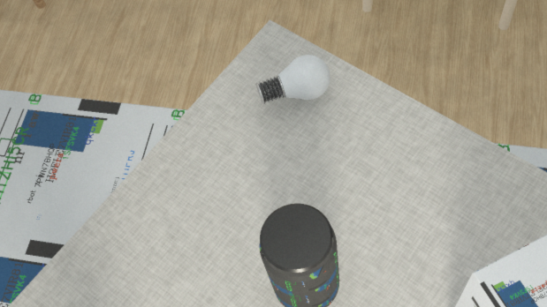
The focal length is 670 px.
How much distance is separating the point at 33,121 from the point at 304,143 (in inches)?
12.49

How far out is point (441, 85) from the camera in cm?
178.1

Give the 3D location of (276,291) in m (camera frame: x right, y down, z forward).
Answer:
(0.002, 0.126, 0.605)

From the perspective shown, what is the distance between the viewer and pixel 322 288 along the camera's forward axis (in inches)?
22.53

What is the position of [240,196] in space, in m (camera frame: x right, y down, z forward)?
(-0.034, 0.045, 0.701)

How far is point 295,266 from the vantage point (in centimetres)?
52.3

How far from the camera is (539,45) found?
1.80 meters

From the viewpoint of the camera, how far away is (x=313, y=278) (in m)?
0.54

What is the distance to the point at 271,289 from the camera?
25.60 inches

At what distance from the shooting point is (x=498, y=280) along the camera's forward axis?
18.66 inches

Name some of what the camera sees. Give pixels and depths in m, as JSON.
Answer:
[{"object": "bulb", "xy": [297, 80], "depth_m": 0.711}, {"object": "box", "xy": [535, 303], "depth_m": 0.464}, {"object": "jar", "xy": [300, 258], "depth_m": 0.526}]

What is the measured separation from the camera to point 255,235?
67.9cm
